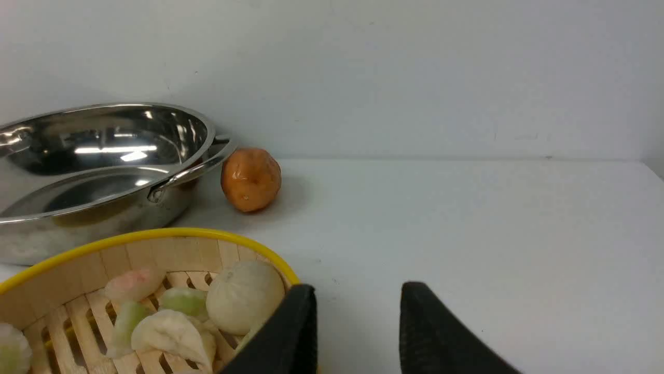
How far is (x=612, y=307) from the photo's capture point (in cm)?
33.8

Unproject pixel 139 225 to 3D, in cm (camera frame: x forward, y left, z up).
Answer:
(40.9, 17.5, -2.6)

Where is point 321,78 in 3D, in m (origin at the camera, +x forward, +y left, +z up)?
(0.537, 0.023, 0.134)

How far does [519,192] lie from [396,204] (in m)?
0.129

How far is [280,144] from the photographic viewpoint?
23.36 inches

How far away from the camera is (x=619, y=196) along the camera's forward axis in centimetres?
47.1

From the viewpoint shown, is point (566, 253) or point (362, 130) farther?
point (362, 130)

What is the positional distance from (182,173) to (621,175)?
17.68 inches

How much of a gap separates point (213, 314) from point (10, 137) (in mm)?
397

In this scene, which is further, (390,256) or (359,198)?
(359,198)

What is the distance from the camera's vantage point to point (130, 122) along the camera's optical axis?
56.2cm

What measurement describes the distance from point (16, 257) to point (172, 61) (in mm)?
275

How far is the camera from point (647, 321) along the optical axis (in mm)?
324

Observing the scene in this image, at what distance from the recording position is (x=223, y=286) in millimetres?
286

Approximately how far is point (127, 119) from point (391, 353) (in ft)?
1.406

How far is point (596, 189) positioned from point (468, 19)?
0.716ft

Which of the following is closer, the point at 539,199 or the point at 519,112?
the point at 539,199

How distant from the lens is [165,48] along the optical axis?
0.540 metres

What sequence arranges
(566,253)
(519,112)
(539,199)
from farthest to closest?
(519,112)
(539,199)
(566,253)

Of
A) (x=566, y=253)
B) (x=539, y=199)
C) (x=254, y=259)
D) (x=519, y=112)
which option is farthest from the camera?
(x=519, y=112)

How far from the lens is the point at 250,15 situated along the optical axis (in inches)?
20.02

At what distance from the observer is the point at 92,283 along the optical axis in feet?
1.097

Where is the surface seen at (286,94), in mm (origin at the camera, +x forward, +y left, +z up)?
(553, 66, 119)
